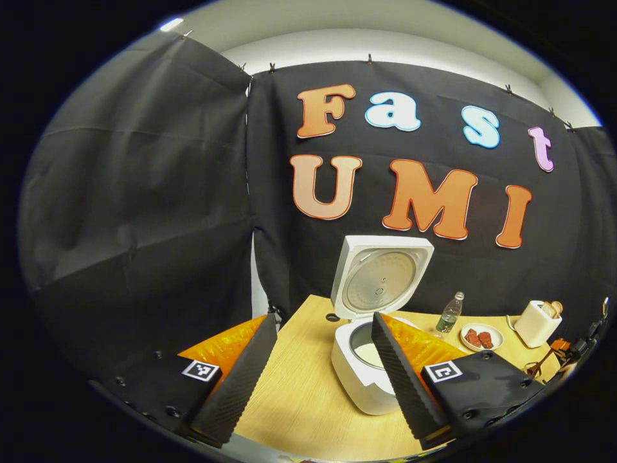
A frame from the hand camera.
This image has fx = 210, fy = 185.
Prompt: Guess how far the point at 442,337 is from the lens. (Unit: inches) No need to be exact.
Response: 20

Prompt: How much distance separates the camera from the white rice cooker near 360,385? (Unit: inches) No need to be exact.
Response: 11

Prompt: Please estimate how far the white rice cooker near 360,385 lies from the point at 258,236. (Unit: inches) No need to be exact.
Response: 36

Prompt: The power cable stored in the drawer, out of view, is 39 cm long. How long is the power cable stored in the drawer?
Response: 39 cm

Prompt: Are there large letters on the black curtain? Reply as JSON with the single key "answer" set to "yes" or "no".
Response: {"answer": "yes"}

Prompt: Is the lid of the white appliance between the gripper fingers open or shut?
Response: The lid is open.

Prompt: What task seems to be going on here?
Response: Using or tending a rice cooker

